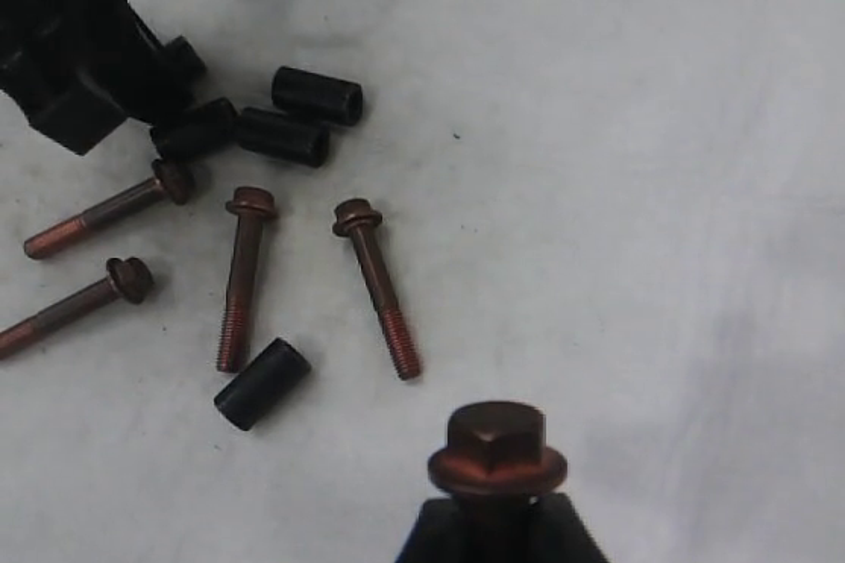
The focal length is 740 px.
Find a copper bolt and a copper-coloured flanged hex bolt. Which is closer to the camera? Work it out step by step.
Copper bolt: at (254, 204), depth ≈ 29.3 cm
Copper-coloured flanged hex bolt: at (496, 465), depth ≈ 10.0 cm
Depths: 10.0 < 29.3
Answer: copper-coloured flanged hex bolt
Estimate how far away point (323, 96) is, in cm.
29.8
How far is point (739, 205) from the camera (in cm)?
29.4
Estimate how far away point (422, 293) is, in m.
0.296
